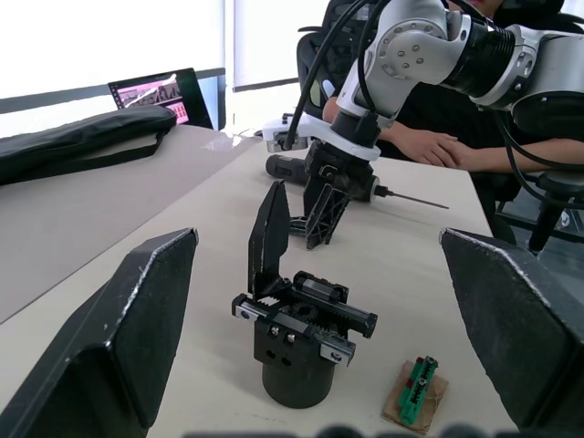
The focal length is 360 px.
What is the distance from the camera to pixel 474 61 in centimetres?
29.2

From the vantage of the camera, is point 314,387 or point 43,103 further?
point 43,103

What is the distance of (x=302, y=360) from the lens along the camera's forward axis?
7.81 inches

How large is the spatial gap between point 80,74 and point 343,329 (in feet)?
3.113

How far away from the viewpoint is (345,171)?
35.8cm

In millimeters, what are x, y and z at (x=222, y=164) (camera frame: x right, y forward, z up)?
(-113, 591, 82)

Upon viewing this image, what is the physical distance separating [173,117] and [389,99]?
0.523 m

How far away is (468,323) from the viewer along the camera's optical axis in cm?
8.8

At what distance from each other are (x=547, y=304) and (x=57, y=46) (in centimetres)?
103.9

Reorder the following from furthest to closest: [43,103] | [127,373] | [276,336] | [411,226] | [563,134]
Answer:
[43,103], [411,226], [563,134], [276,336], [127,373]

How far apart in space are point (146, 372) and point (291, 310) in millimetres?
154

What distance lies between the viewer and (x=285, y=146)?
0.349 meters

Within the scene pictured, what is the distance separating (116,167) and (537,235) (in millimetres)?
1040

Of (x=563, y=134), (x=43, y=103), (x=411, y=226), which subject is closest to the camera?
(x=563, y=134)

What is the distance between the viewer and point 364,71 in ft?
1.076

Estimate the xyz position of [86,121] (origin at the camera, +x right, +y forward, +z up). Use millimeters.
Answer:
(-344, 605, 156)

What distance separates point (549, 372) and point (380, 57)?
0.296 meters

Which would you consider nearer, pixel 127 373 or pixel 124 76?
pixel 127 373

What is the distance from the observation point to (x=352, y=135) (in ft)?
1.159

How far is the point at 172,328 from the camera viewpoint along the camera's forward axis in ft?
0.267

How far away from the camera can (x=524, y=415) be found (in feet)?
0.222

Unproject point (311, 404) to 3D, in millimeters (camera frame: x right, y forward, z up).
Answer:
(12, 223, -117)

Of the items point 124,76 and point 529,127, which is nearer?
point 529,127
